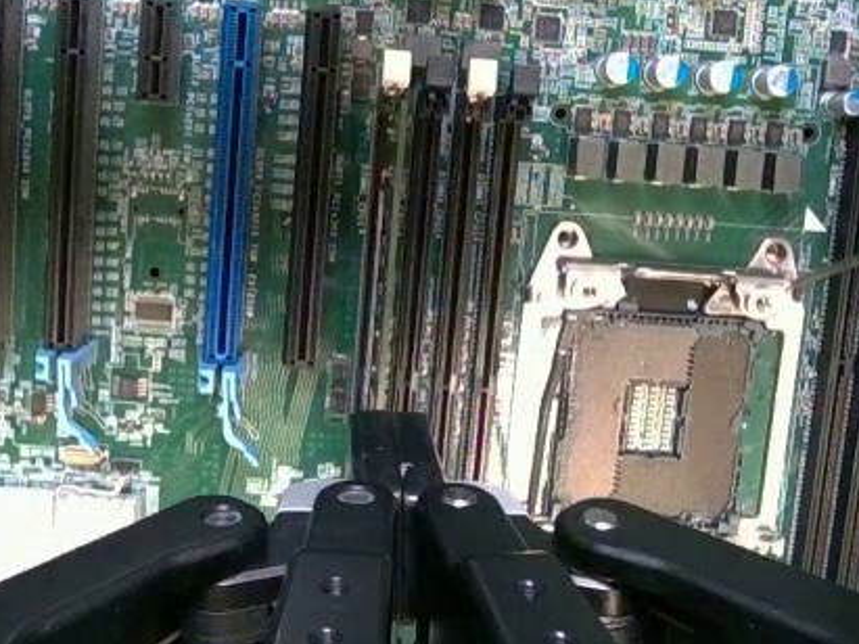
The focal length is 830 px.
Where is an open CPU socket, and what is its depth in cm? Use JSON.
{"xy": [657, 396], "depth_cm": 22.0}
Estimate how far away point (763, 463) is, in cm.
22.3
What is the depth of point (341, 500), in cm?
11.3
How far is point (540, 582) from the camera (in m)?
0.087
